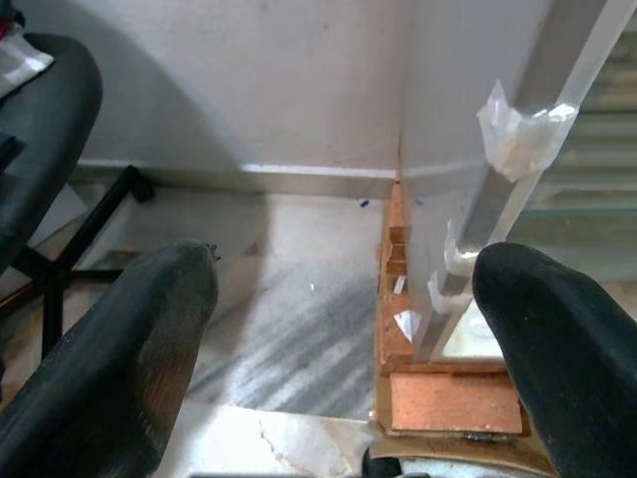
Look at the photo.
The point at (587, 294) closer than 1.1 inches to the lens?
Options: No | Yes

No

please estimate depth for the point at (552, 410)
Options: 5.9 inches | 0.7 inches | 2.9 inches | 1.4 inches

2.9 inches

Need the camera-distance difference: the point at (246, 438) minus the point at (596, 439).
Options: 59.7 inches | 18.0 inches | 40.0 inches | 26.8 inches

26.8 inches

